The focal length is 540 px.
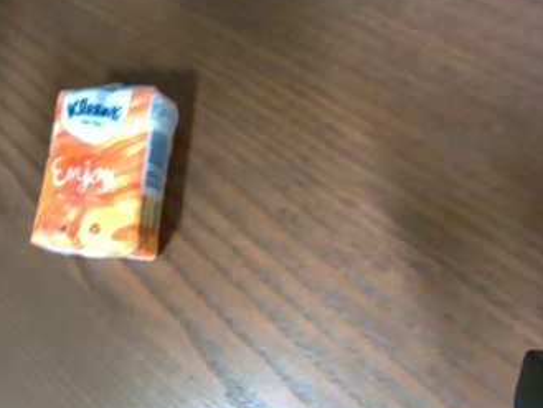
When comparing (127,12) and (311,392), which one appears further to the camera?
(127,12)

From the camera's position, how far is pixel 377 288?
21.1cm

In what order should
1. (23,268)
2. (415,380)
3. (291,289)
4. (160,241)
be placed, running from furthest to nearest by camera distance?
(23,268), (160,241), (291,289), (415,380)

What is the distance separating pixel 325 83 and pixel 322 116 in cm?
1.5

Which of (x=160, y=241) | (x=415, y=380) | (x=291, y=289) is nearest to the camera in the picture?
(x=415, y=380)

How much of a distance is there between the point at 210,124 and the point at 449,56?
0.345ft

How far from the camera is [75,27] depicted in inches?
11.22

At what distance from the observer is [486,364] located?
0.637 ft

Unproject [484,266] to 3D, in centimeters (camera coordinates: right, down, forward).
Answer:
(7.7, 2.3, 20.1)

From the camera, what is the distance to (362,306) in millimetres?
211

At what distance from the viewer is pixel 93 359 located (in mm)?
240

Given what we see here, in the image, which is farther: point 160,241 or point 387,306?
point 160,241

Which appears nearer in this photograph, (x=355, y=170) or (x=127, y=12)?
(x=355, y=170)

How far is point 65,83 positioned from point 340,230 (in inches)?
6.62

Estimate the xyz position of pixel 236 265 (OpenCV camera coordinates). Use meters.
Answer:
(-0.015, 0.026, 0.229)

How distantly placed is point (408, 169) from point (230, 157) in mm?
77

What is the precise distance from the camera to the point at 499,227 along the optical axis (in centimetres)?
20.3

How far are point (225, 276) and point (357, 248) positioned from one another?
0.188ft

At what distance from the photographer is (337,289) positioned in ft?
0.705

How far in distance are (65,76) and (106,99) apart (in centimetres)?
6.2

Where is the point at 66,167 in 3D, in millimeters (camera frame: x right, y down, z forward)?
(-90, -16, 230)

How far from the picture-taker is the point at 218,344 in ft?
0.736

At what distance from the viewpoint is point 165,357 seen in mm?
230
